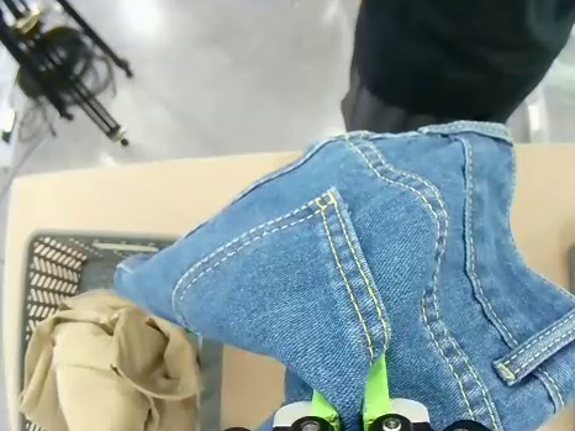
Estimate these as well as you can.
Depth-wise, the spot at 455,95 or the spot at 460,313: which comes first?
The spot at 460,313

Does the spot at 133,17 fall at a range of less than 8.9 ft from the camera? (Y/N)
Y

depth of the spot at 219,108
5 ft

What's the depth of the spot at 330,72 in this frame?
5 ft

